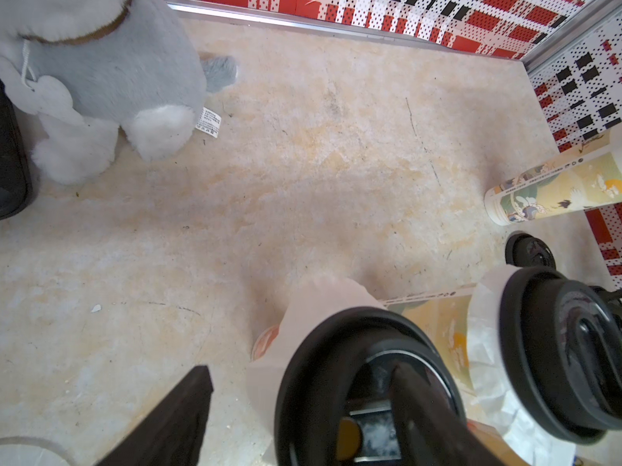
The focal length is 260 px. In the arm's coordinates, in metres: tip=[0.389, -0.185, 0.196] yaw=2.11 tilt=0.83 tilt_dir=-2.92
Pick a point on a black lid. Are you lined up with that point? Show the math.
Black lid: at (566, 361)
Where the gripper would land if lowered straight down: (291, 373)
Offset right in the picture ≈ 0.135 m
Offset up in the picture ≈ 0.000 m
Picture right, in the arm's axes = (cos(yaw), sin(yaw)) = (cos(2.11), sin(2.11)) = (-0.513, 0.858)
Picture up, in the arm's axes = (-sin(yaw), cos(yaw)) = (-0.858, -0.513)
Move = offset right · picture right + offset up · picture up = 0.135 · (-0.513, 0.858) + 0.000 · (-0.858, -0.513) = (-0.069, 0.116) m
New position = tip + move = (0.389, -0.185) + (-0.069, 0.116) = (0.320, -0.069) m
Distance to move = √((-0.069)² + 0.116²) = 0.135 m
Lined up (within 0.02 m)? 0.135 ≥ 0.02, so no
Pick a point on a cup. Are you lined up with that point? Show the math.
Cup: at (610, 170)
Where the gripper would land if lowered straight down: (291, 373)
Offset right in the picture ≈ 0.366 m
Offset up in the picture ≈ 0.161 m
Picture right, in the arm's axes = (cos(yaw), sin(yaw)) = (cos(2.11), sin(2.11)) = (-0.513, 0.858)
Picture up, in the arm's axes = (-sin(yaw), cos(yaw)) = (-0.858, -0.513)
Move = offset right · picture right + offset up · picture up = 0.366 · (-0.513, 0.858) + 0.161 · (-0.858, -0.513) = (-0.326, 0.231) m
New position = tip + move = (0.389, -0.185) + (-0.326, 0.231) = (0.063, 0.046) m
Distance to move = √((-0.326)² + 0.231²) = 0.400 m
Lined up (within 0.02 m)? 0.400 ≥ 0.02, so no
